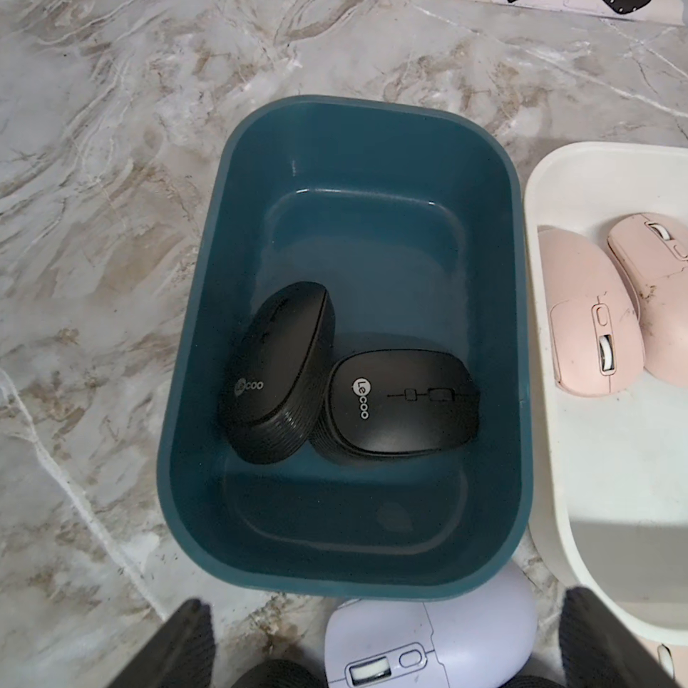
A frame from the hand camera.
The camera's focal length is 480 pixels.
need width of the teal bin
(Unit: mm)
163 millimetres
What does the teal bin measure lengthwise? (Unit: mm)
240 millimetres
